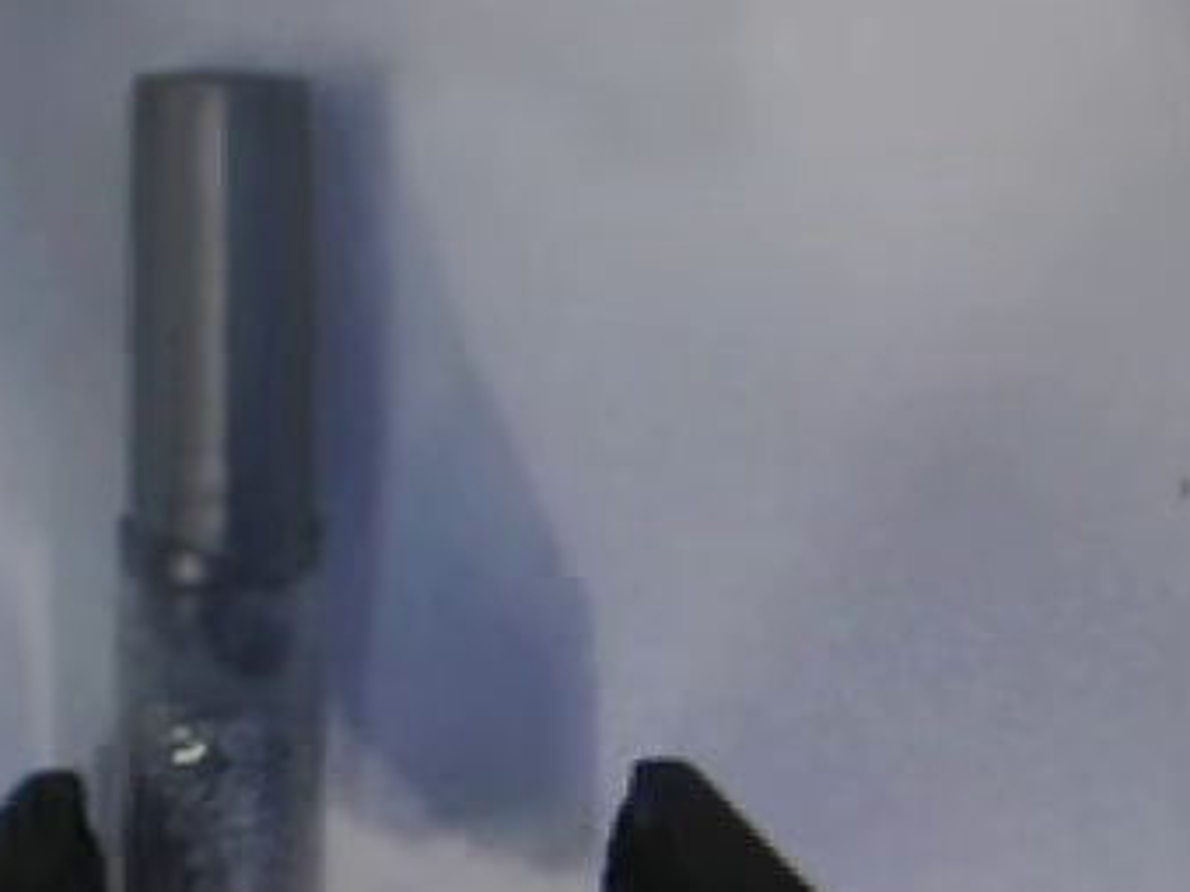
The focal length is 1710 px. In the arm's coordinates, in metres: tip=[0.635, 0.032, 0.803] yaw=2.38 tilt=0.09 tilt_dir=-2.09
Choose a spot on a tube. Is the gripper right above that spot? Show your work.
Tube: at (222, 561)
Where the gripper would land: (344, 794)
Error right in the picture ≈ -0.009 m
Error up in the picture ≈ 0.021 m
Picture right, in the arm's axes = (cos(yaw), sin(yaw)) = (cos(2.38), sin(2.38)) = (-0.724, 0.690)
Picture up, in the arm's axes = (-sin(yaw), cos(yaw)) = (-0.690, -0.724)
Move = error right * picture right + error up * picture up = -0.009 * (-0.724, 0.690) + 0.021 * (-0.690, -0.724) = (-0.008, -0.021) m
Goal = tip + move = (0.635, 0.032) + (-0.008, -0.021) = (0.627, 0.011) m
Length of the move = sqrt((-0.008)^2 + (-0.021)^2) = 0.022 m
Lined up (within 0.02 m)? 0.022 >= 0.02, so no
